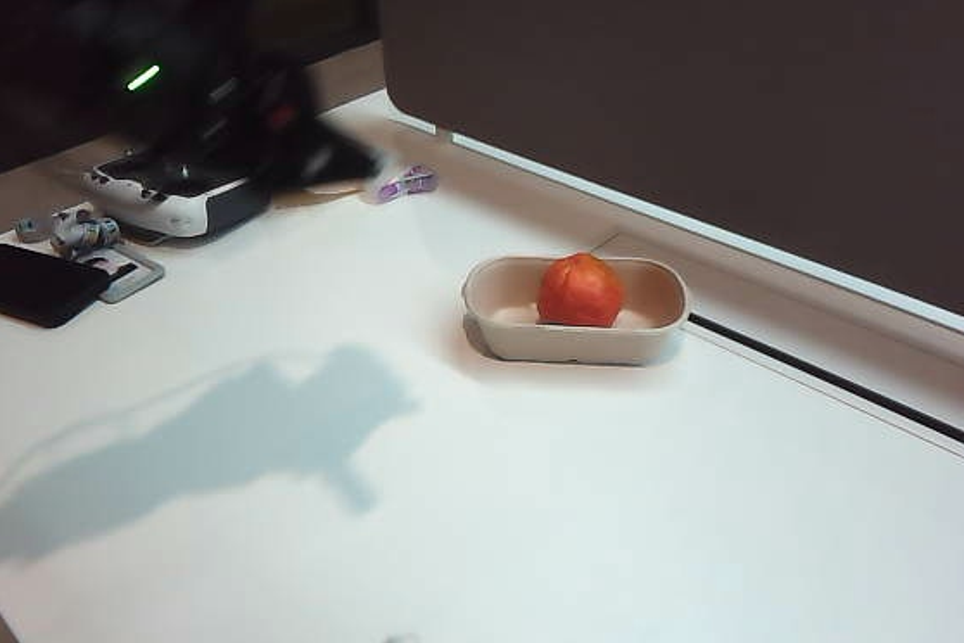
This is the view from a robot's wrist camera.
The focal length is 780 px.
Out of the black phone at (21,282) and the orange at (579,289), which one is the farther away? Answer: The black phone is deeper.
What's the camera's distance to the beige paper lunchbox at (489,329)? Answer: Around 65.8 centimetres.
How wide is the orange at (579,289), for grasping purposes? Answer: Around 7.2 centimetres, I'd say.
